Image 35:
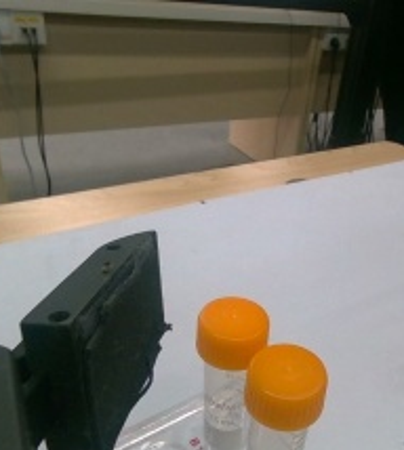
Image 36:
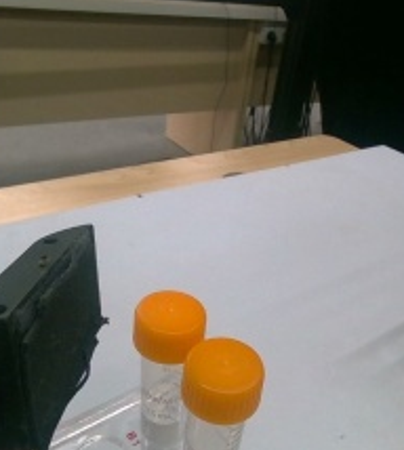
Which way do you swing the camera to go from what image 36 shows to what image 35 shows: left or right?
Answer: left
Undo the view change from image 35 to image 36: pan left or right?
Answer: left
